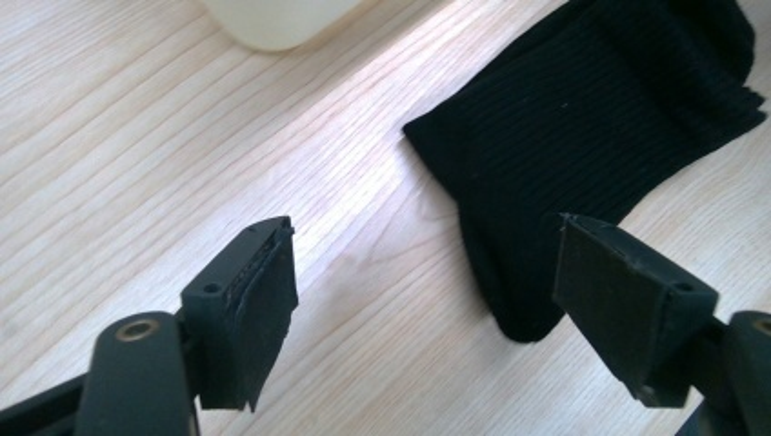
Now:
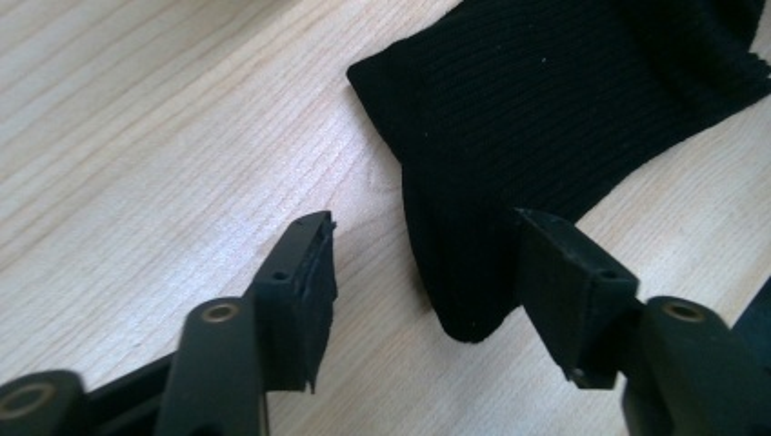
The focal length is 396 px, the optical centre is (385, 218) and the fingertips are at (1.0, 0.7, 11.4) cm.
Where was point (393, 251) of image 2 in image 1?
[441, 269]
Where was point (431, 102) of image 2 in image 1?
[473, 148]
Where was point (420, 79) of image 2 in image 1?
[465, 131]
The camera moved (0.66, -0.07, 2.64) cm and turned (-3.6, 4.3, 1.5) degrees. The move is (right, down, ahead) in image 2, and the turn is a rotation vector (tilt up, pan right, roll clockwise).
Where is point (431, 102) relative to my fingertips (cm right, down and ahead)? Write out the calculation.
In image 1: (473, 148)
Lens distortion: small
With the camera's turn undone = (473, 148) rotated by (3.6, -4.3, -1.5) degrees = (441, 121)
Disparity in y = 121 - 102 = 19 px
Pixels from centre = 121 - 218 = -97 px
Depth = (focal length * move down - pixels from centre * move ahead) / disparity = (396 * (-0.07) - (-97) * 2.64) / 19 = (-27.72 - (-256.08)) / 19 = 228.36 / 19 = 12.0 cm
Right of the camera = (x - centre x) * depth / focal length = (431 - 385) * 12.0 / 396 = 1.4 cm
Down from the camera = (y - centre y) * depth / focal length = (102 - 218) * 12.0 / 396 = -3.5 cm
From the fingertips = (right, down, depth) - fingertips = (1.4, -3.5, 12.0) - (1.0, 0.7, 11.4) = (0.4, -4.2, 0.6) cm
Between the fingers? no
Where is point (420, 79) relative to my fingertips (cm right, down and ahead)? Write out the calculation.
In image 1: (465, 131)
Lens distortion: small
With the camera's turn undone = (465, 131) rotated by (3.6, -4.3, -1.5) degrees = (433, 104)
Disparity in y = 104 - 79 = 25 px
Pixels from centre = 104 - 218 = -114 px
Depth = (focal length * move down - pixels from centre * move ahead) / disparity = (396 * (-0.07) - (-114) * 2.64) / 25 = (-27.72 - (-300.96)) / 25 = 273.24 / 25 = 10.9 cm
Right of the camera = (x - centre x) * depth / focal length = (420 - 385) * 10.9 / 396 = 1.0 cm
Down from the camera = (y - centre y) * depth / focal length = (79 - 218) * 10.9 / 396 = -3.8 cm
From the fingertips = (right, down, depth) - fingertips = (1.0, -3.8, 10.9) - (1.0, 0.7, 11.4) = (0.0, -4.5, -0.5) cm
Between the fingers? no
